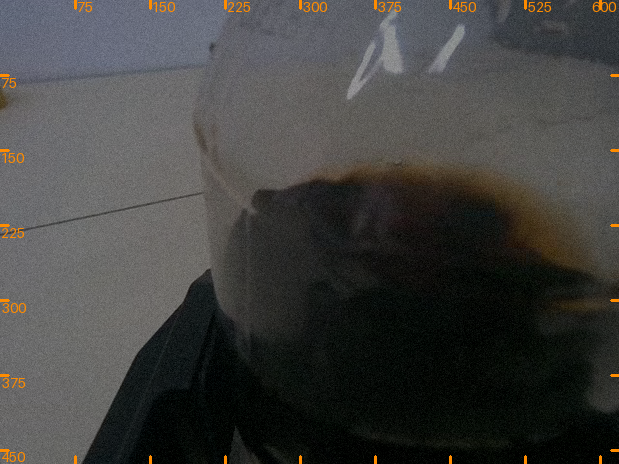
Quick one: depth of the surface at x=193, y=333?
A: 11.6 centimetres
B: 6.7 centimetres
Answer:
B
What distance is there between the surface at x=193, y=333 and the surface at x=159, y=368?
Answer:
0.8 centimetres
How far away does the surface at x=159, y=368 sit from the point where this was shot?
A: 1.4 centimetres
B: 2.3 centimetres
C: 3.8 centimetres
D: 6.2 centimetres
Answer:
D
